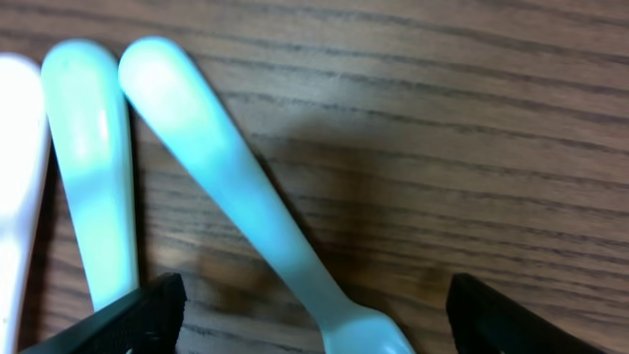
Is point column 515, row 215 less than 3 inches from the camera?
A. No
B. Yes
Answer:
A
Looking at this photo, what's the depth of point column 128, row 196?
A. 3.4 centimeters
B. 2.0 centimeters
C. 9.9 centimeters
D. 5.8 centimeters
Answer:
C
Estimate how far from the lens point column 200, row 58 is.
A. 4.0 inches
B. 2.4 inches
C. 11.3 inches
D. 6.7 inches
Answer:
A
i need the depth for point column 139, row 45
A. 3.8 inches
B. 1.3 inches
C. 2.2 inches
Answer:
A
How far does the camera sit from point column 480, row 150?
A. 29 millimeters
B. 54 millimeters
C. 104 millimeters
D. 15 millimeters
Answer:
C
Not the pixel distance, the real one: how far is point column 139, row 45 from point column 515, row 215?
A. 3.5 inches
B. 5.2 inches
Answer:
B
